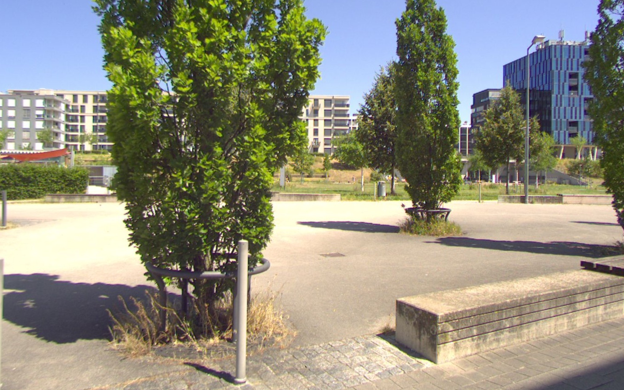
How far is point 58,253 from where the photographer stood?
852 centimetres

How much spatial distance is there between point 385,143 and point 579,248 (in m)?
20.5

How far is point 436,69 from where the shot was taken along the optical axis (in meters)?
12.4

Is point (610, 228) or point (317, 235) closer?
point (317, 235)

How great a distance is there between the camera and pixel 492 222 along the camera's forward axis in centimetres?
1447

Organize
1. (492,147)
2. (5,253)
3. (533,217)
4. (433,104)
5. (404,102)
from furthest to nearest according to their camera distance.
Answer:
(492,147) → (533,217) → (433,104) → (404,102) → (5,253)

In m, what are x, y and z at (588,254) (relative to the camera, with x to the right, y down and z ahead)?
(5.23, 1.07, 9.21)

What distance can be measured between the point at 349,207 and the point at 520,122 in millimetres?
19152

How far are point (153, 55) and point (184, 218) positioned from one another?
1.27 metres

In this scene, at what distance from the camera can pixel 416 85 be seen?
12318 millimetres

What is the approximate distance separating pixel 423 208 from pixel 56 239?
360 inches

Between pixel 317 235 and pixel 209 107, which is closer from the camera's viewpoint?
pixel 209 107

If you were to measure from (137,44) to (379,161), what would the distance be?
25.7 metres

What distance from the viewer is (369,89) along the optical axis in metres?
29.7

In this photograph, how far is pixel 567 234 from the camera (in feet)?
39.1

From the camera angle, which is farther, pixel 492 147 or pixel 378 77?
pixel 492 147

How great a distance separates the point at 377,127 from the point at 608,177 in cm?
1904

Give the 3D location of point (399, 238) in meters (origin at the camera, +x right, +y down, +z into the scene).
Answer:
(2.15, 1.02, 11.68)

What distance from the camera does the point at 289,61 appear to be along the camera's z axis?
13.1ft

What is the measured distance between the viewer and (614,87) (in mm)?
9413

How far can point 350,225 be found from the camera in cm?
1393

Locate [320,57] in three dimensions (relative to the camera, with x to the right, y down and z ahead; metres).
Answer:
(0.08, -1.18, 4.06)

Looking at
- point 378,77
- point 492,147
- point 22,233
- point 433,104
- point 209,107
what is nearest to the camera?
point 209,107
